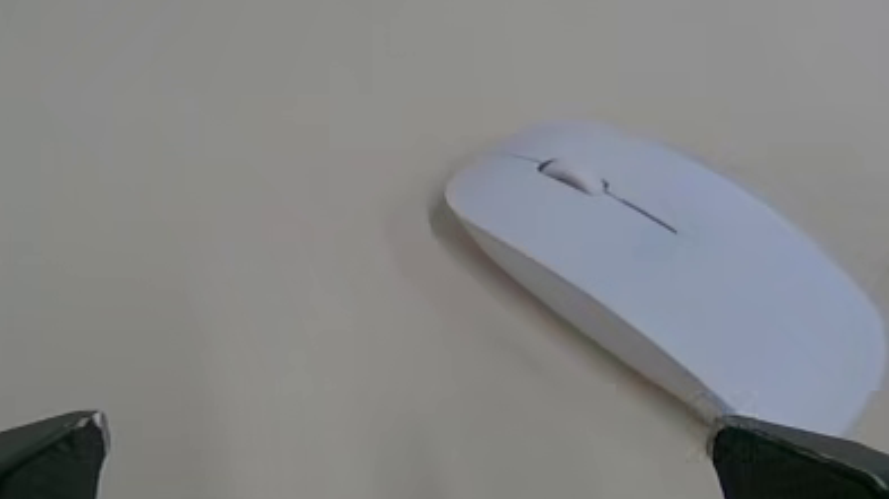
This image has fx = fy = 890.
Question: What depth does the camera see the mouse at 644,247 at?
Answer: 22.2 cm

